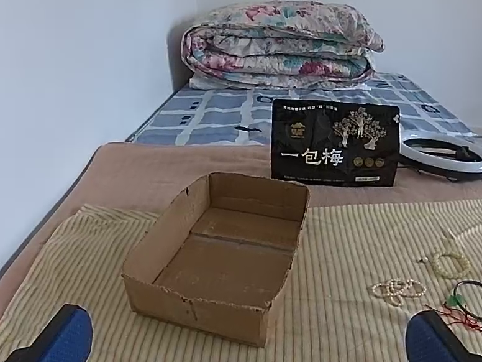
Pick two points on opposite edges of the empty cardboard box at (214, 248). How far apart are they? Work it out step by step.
Real size ≈ 18.8 cm
Endpoints: (147, 229), (290, 270)
Size in pixels = √((290 − 147)² + (270 − 229)²) = 149 px
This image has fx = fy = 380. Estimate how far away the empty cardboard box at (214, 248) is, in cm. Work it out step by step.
Distance from the camera = focal length × real size / size in pixels = 380 × 18.8 / 149 = 47.9 cm
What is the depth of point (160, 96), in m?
1.272
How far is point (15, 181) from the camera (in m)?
0.529
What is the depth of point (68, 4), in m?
0.619
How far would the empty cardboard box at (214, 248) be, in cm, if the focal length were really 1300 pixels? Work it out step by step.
Distance from the camera = focal length × real size / size in pixels = 1300 × 18.8 / 149 = 164.0 cm
